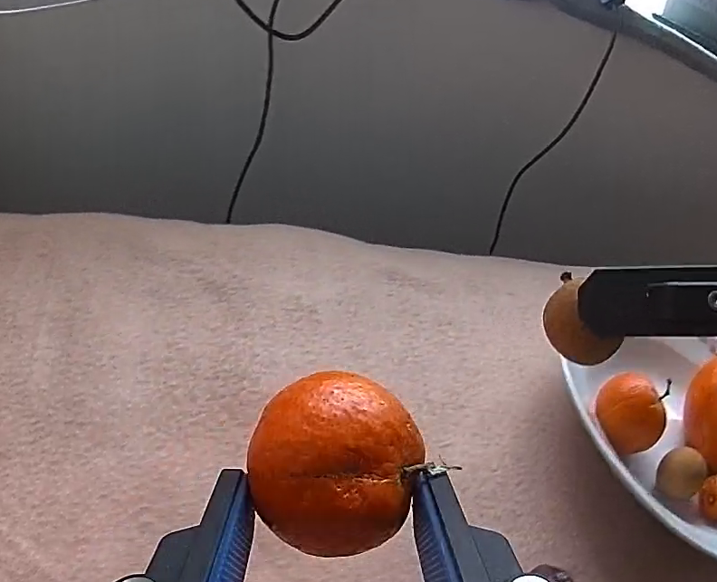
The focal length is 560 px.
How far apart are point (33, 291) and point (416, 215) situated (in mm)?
335

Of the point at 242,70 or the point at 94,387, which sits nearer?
the point at 94,387

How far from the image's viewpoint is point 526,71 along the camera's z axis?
422mm

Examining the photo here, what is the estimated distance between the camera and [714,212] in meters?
0.584

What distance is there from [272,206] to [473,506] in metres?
0.311

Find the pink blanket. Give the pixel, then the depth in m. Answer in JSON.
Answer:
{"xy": [28, 357], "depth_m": 0.194}

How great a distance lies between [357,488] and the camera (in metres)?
0.103

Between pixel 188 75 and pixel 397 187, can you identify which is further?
pixel 397 187

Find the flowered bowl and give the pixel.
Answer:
(595, 420)

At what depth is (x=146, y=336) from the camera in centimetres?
22.1

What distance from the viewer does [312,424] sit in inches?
4.20

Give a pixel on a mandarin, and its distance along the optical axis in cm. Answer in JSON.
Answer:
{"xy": [335, 462], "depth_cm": 10.3}

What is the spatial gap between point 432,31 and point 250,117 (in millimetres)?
151

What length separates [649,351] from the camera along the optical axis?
0.966ft

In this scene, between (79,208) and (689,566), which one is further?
(79,208)

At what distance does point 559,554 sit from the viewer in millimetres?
190

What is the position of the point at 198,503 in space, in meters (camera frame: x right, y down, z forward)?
(-0.053, 0.071, 0.171)

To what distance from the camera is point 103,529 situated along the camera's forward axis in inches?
6.00

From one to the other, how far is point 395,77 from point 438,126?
2.26 inches

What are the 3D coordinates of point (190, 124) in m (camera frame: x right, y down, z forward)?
(-0.123, -0.126, 0.389)
